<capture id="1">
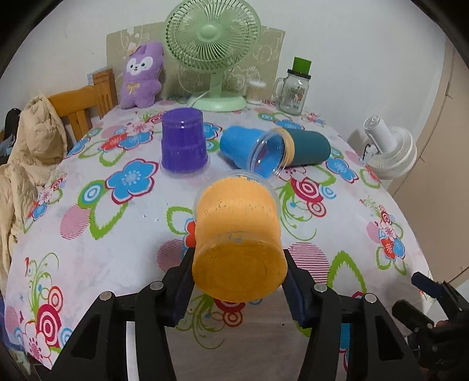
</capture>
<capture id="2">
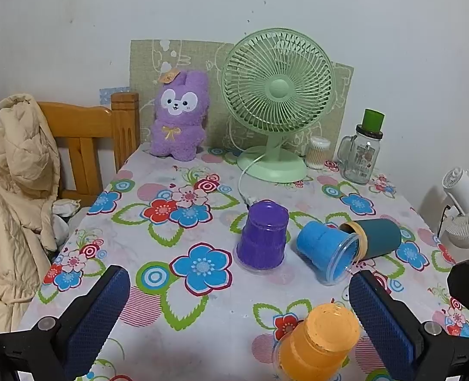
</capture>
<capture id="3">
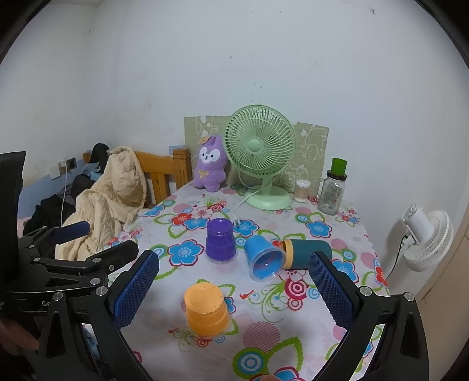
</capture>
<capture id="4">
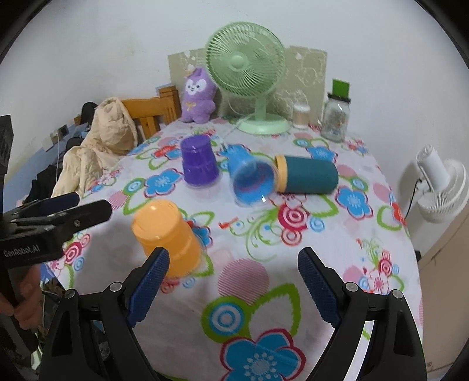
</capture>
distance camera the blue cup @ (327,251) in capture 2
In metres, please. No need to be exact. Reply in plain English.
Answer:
Maybe 0.32m.
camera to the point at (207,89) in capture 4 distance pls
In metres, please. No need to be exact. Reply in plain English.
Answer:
The camera is 0.53m from the point at (207,89) in capture 4.
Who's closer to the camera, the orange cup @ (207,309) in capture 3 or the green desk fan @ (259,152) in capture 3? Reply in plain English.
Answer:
The orange cup is closer to the camera.
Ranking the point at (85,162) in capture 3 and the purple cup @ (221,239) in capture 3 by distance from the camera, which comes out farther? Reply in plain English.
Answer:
That's the point at (85,162) in capture 3.
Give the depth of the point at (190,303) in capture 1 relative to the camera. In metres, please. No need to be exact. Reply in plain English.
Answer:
Estimated at 0.14m.
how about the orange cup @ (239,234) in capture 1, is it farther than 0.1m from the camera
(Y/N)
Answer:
N
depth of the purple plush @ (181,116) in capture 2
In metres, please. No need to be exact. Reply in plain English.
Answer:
The camera is 0.59m from the purple plush @ (181,116) in capture 2.
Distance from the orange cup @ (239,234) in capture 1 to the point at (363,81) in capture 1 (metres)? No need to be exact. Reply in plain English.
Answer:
The distance is about 0.87m.
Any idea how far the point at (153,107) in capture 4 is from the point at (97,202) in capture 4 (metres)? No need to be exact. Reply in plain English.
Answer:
My estimate is 0.73m.
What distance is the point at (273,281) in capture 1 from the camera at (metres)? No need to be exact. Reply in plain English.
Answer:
Approximately 0.09m.
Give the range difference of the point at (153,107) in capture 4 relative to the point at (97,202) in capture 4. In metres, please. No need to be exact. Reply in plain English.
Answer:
Roughly 0.55m farther from the camera.
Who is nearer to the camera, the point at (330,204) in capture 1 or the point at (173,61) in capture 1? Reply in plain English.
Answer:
The point at (330,204) in capture 1 is nearer the lens.
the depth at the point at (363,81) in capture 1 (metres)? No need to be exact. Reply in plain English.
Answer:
About 0.49m.
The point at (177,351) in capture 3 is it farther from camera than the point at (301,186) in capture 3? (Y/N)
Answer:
N
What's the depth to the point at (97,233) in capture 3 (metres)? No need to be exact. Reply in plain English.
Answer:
I'd say 0.46m.
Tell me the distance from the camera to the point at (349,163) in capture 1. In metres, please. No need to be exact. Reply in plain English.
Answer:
0.34m from the camera.
